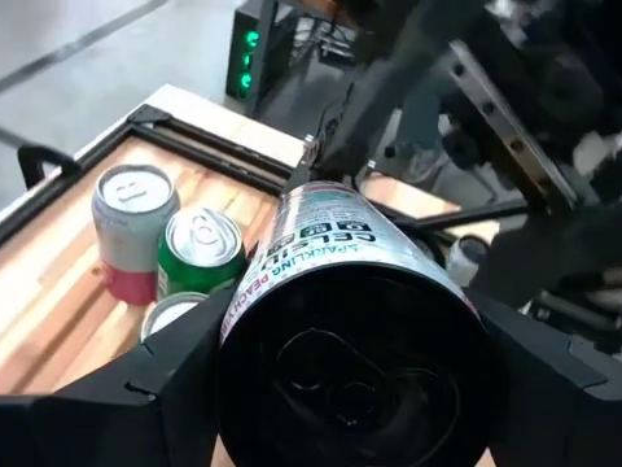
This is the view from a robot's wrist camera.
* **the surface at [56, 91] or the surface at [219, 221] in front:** surface at [219, 221]
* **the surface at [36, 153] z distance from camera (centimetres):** 63.8
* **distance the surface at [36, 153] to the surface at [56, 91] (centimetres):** 181.1
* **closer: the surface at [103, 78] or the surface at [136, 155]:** surface at [136, 155]
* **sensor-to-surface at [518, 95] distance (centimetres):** 17.5
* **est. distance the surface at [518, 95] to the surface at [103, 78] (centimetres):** 255.5
